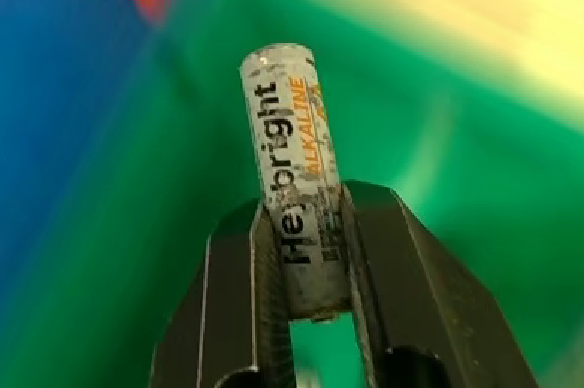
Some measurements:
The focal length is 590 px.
What's the span of the battery at pixel [296, 158] along its longest direction, in inches? Round it. Leave out the unit.
2

